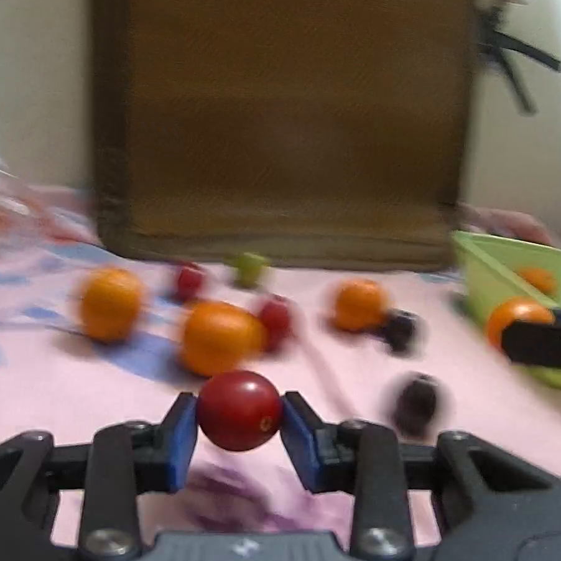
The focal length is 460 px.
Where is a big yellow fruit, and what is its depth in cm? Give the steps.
Location: (111, 301)
Endpoints: (102, 341), (118, 268)
Span in pixels = √((118 − 102)² + (341 − 268)²) = 75 px
Actual span ≈ 3.9 cm
Distance from the camera = focal length × actual span / span in pixels = 460 × 3.9 / 75 = 23.9 cm
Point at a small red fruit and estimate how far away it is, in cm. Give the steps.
Location: (239, 408)
Endpoints: (239, 370), (239, 451)
Span in pixels = 451 − 370 = 81 px
Actual span ≈ 2.5 cm
Distance from the camera = focal length × actual span / span in pixels = 460 × 2.5 / 81 = 14.2 cm
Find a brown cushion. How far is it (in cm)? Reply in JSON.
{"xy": [283, 55], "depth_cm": 36.4}
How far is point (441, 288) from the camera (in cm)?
37.2
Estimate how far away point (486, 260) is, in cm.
30.4
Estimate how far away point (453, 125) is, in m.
0.434
